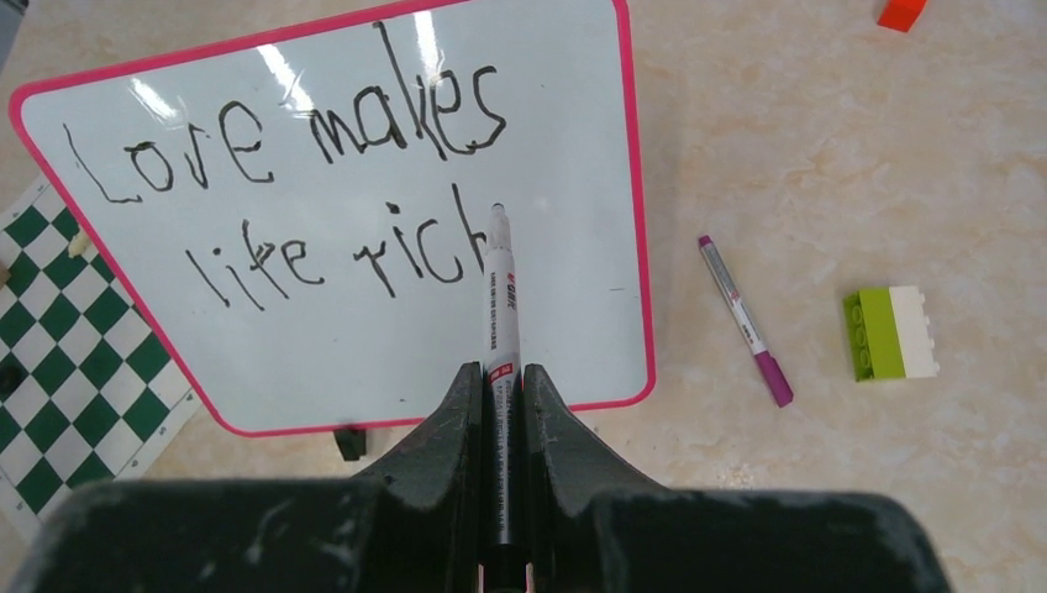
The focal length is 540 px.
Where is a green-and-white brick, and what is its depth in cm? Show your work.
Position in the image: (892, 345)
Edge pixels: (882, 288), (898, 377)
Size in pixels = sqrt((898 - 882)^2 + (377 - 288)^2) = 90 px
Physical size: about 6.1 cm
Depth = focal length * physical size / size in pixels = 540 * 6.1 / 90 = 36.6 cm
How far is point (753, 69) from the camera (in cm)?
45.8
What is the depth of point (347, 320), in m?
0.36
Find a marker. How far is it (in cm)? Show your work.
Position in the image: (772, 373)
Edge pixels: (703, 236), (787, 403)
Size in pixels = sqrt((787 - 703)^2 + (403 - 236)^2) = 187 px
Physical size: about 13.9 cm
Depth = focal length * physical size / size in pixels = 540 * 13.9 / 187 = 40.1 cm
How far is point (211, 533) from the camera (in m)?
0.03
